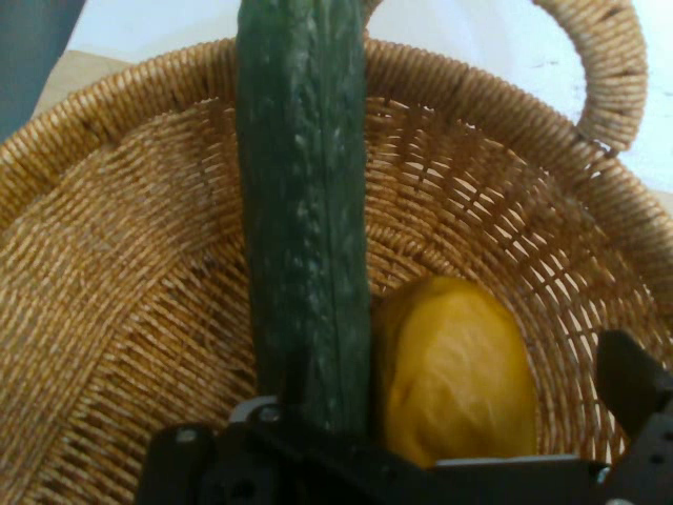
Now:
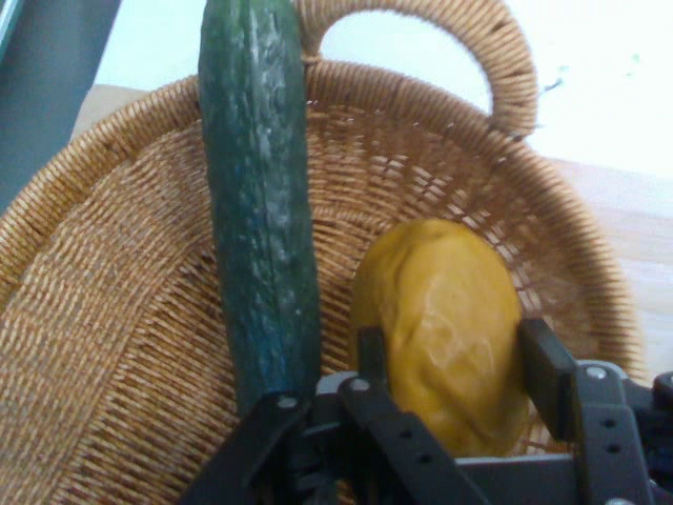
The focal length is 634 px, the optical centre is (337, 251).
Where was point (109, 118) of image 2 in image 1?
[92, 88]
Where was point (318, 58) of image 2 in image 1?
[364, 35]
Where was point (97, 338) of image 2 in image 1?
[53, 363]
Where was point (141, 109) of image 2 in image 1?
[133, 81]
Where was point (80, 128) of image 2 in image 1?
[48, 100]
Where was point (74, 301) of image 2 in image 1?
[27, 316]
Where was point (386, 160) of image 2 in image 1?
[422, 168]
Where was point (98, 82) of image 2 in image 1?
[72, 48]
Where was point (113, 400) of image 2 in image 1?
[68, 442]
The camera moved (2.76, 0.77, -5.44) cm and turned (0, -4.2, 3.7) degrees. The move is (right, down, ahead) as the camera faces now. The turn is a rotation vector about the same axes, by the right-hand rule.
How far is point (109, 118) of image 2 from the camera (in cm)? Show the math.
Match in image 1: (92, 88)
Lens distortion: small
Without the rotation = (92, 88) rotated by (0, 4.2, -3.7) degrees = (134, 106)
Disparity in x = 134 - 109 = 25 px
Pixels from centre = 134 - 337 = -203 px
Depth = (focal length * move right - pixels from centre * move ahead) / disparity = (634 * 2.76 - (-203) * (-5.44)) / 25 = (1749.84 - 1104.32) / 25 = 645.52 / 25 = 25.8 cm
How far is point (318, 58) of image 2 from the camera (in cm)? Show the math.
Match in image 1: (364, 35)
Lens distortion: small
Without the rotation = (364, 35) rotated by (0, 4.2, -3.7) degrees = (397, 31)
Disparity in x = 397 - 318 = 79 px
Pixels from centre = 397 - 337 = 60 px
Depth = (focal length * move right - pixels from centre * move ahead) / disparity = (634 * 2.76 - 60 * (-5.44)) / 79 = (1749.84 - (-326.4)) / 79 = 2076.24 / 79 = 26.3 cm
